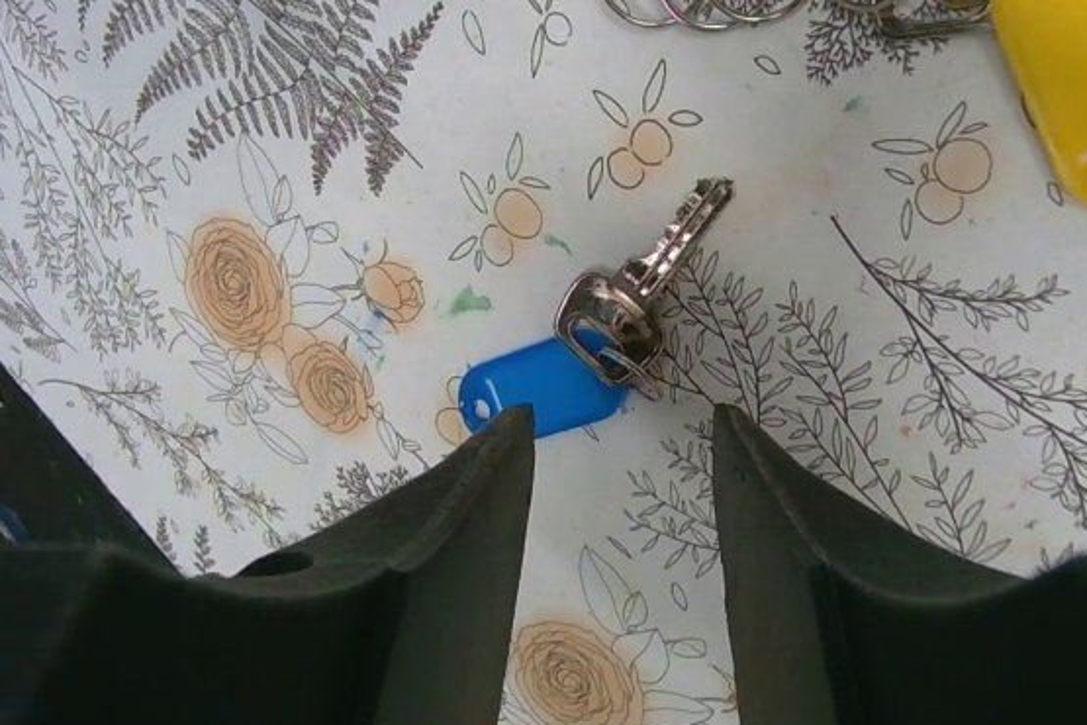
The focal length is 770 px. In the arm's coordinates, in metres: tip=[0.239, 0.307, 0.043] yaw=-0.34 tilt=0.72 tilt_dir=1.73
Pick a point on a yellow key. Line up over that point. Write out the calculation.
Yellow key: at (1078, 14)
Going straight down, the gripper lands at: (669, 379)
Error right in the picture ≈ 0.071 m
Error up in the picture ≈ 0.073 m
Picture right, in the arm's axes = (cos(yaw), sin(yaw)) = (cos(-0.34), sin(-0.34)) = (0.943, -0.333)
Picture up, in the arm's axes = (-sin(yaw), cos(yaw)) = (0.333, 0.943)
Move = error right × picture right + error up × picture up = 0.071 × (0.943, -0.333) + 0.073 × (0.333, 0.943) = (0.091, 0.045) m
New position = tip + move = (0.239, 0.307) + (0.091, 0.045) = (0.330, 0.352) m
Distance to move = √(0.091² + 0.045²) = 0.102 m
Already lined up (within 0.02 m)? 0.102 ≥ 0.02, so no
